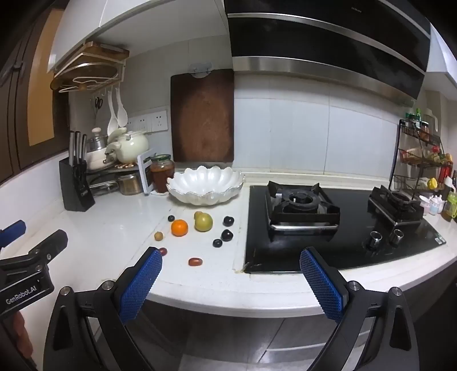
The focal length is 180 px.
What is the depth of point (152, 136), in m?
0.738
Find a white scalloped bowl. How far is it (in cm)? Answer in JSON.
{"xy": [203, 186], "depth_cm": 71.3}
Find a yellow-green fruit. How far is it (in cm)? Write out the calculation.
Position in the image: (203, 221)
Edge pixels: (203, 231), (204, 212)
Size in pixels = √((204 - 203)² + (231 - 212)²) = 19 px
Actual size ≈ 4.8 cm
Distance = focal length × actual size / size in pixels = 180 × 4.8 / 19 = 45.5 cm
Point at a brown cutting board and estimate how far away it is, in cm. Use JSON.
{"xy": [202, 103], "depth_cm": 62.9}
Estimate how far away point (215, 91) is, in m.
0.601
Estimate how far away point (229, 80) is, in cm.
57.5
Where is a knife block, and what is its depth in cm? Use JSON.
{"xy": [80, 199], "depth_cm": 52.0}
